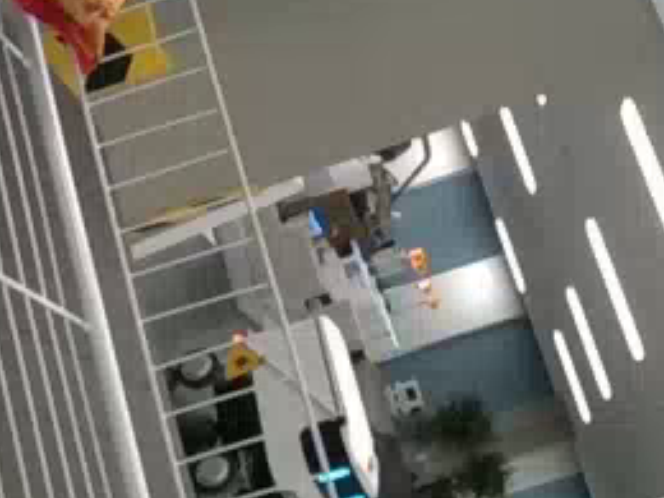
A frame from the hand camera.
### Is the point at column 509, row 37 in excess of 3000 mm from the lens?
Nope.

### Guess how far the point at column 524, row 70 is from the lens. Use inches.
The depth is 88.9 in.

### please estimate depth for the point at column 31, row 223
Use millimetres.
I'd say 509 mm.

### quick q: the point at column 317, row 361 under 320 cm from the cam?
Nope.

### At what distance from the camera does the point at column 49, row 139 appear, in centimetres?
Roughly 57.1 cm.

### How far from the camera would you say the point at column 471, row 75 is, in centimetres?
Its depth is about 221.3 cm.

